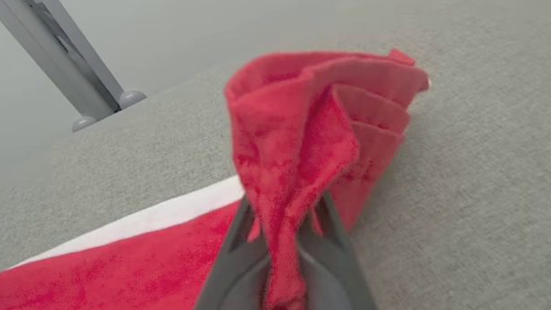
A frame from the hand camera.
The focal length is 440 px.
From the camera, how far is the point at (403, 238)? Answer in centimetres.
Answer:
16.6
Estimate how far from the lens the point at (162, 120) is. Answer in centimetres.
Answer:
29.5
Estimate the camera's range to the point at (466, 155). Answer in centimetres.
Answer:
18.4
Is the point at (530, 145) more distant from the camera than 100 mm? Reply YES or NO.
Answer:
YES.
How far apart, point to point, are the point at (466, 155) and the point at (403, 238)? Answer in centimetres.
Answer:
4.9
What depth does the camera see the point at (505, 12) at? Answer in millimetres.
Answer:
254
